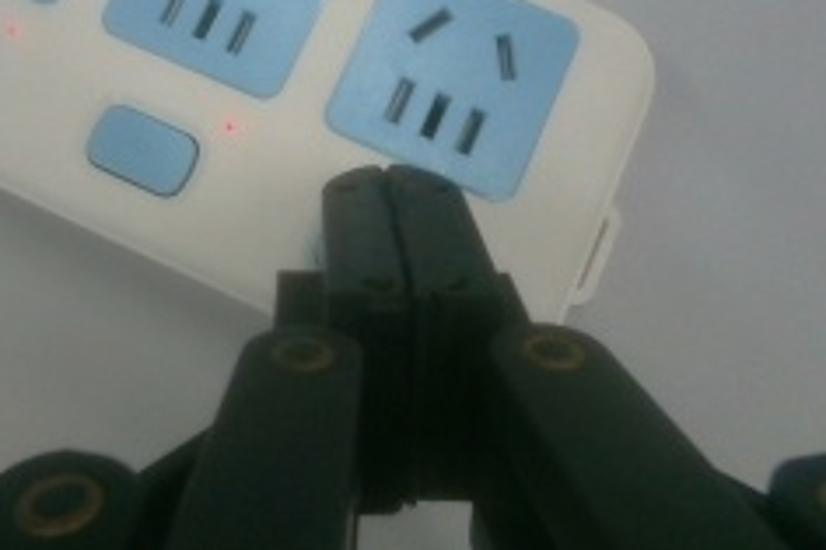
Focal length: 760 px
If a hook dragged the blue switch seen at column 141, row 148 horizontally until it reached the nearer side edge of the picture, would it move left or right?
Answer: Left
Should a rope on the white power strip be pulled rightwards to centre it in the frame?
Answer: Yes
